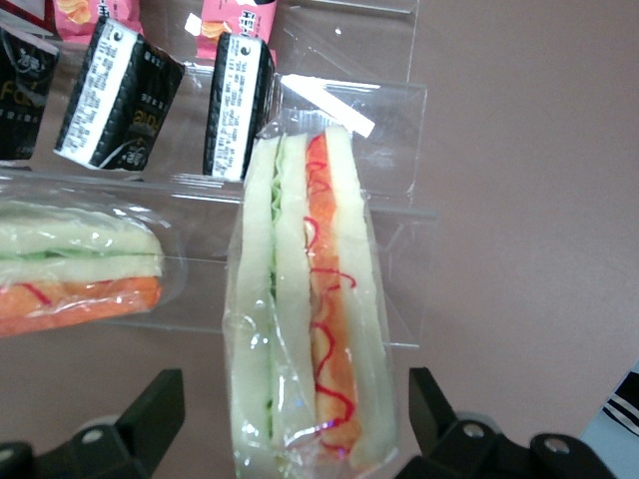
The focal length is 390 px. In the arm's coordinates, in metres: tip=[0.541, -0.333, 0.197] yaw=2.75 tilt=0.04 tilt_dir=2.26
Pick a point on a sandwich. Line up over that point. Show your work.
Sandwich: pixel (305, 329)
Where the gripper would land: (299, 372)
Gap right in the image ≈ 0.003 m
Gap up in the image ≈ 0.027 m
Image right, in the arm's axes = (cos(yaw), sin(yaw)) = (cos(2.75), sin(2.75)) = (-0.924, 0.382)
Image up, in the arm's axes = (-sin(yaw), cos(yaw)) = (-0.382, -0.924)
Move = gap right × image right + gap up × image up = 0.003 × (-0.924, 0.382) + 0.027 × (-0.382, -0.924) = (-0.013, -0.024) m
Target = tip + move = (0.541, -0.333) + (-0.013, -0.024) = (0.528, -0.357) m
Length of the move = √((-0.013)² + (-0.024)²) = 0.027 m
Lined up before the move (within 0.02 m)? 0.027 ≥ 0.02, so no
